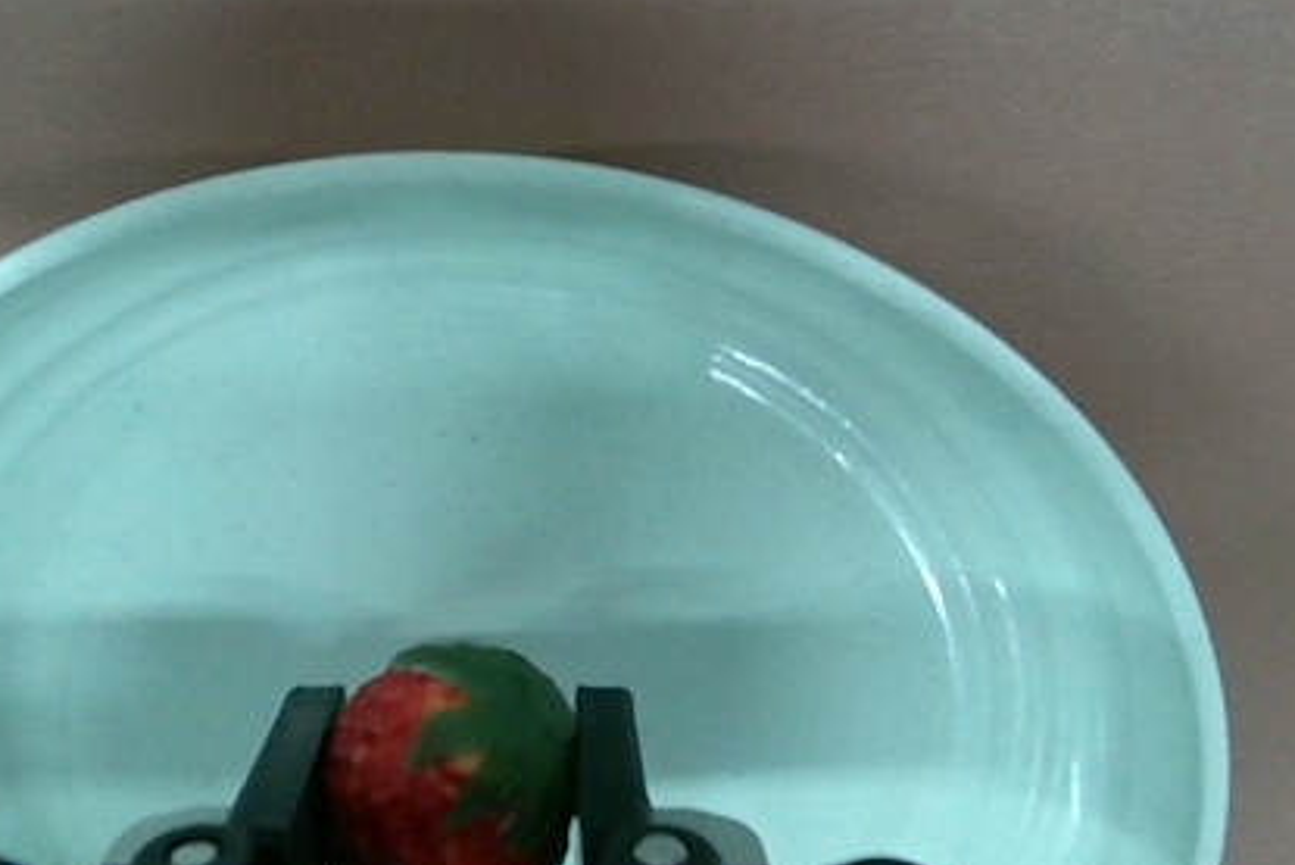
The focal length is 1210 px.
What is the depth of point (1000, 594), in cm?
15.9
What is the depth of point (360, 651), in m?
0.173
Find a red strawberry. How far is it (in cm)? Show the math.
Pixel: (450, 797)
Edges: (329, 791), (575, 791)
Size in the image = 575 − 329 = 246 px
Real size ≈ 2.8 cm
Depth = focal length × real size ÷ size in the image = 1210 × 2.8 ÷ 246 = 13.8 cm
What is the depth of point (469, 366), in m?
0.157
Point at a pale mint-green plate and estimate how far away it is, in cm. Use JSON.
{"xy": [457, 416], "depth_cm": 16.0}
